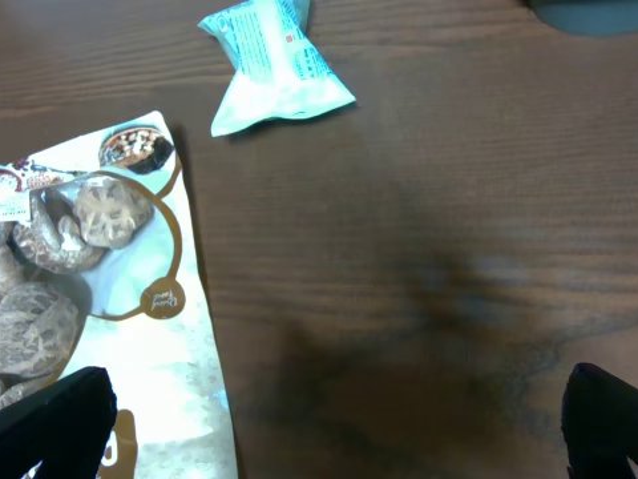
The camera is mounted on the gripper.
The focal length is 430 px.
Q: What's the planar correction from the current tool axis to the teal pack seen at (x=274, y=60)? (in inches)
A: left by 1.0 inches, up by 2.2 inches
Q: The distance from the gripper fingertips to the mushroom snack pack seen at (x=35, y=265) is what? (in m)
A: 0.191 metres
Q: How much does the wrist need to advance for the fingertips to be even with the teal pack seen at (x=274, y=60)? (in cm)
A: 20.8 centimetres
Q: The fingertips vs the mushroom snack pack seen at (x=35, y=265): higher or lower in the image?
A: lower
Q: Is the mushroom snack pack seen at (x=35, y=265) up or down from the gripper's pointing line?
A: down
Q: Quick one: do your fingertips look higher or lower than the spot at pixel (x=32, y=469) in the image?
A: higher
